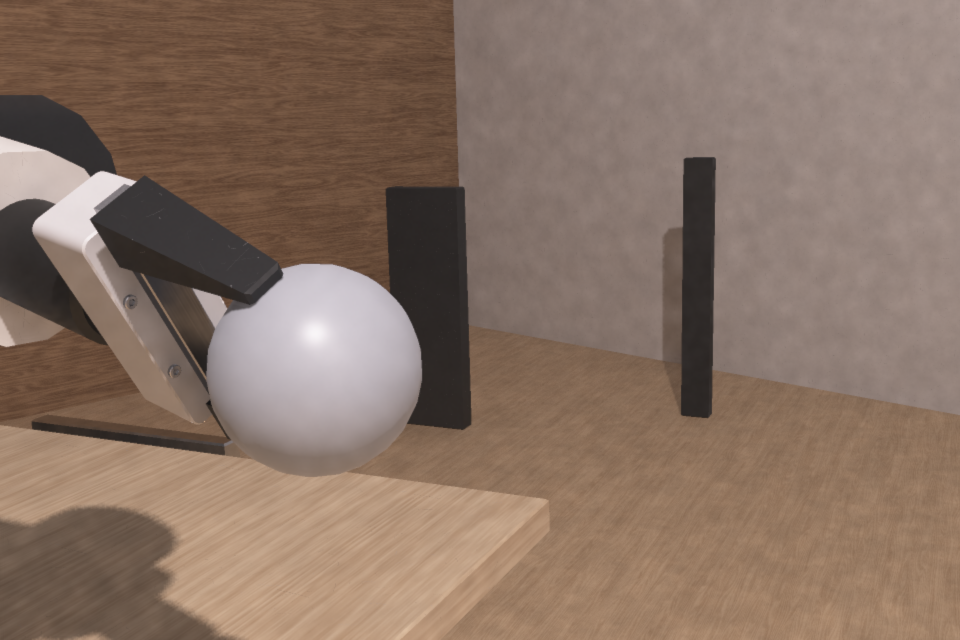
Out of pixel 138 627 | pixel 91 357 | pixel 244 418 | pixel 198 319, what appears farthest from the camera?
pixel 91 357

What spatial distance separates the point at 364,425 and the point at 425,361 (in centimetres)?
285.1

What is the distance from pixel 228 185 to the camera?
150.62 inches

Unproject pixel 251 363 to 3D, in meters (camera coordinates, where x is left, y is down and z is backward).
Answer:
(0.065, 0.012, -0.307)

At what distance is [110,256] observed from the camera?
350 mm

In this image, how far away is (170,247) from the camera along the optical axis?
32.4cm

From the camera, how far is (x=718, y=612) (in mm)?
1983

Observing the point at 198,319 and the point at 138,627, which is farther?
the point at 138,627

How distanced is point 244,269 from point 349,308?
34mm

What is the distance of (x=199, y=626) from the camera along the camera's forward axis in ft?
2.22

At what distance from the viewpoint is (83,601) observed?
71.5cm

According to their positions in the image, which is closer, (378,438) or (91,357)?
(378,438)

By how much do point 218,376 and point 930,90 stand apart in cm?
316.3

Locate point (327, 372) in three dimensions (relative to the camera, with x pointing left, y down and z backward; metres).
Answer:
(0.043, 0.015, -0.305)

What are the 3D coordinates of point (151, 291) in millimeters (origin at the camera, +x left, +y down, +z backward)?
(110, -10, -360)

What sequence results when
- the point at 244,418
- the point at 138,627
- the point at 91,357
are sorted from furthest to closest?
the point at 91,357
the point at 138,627
the point at 244,418

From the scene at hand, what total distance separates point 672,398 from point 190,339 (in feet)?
10.32

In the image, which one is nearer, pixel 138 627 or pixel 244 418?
pixel 244 418

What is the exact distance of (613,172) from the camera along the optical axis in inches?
156.29

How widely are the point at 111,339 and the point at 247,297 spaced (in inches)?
3.95

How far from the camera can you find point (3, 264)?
0.41 m

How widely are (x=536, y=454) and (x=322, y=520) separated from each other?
209.7 centimetres

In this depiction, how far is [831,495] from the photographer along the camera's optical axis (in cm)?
255.2
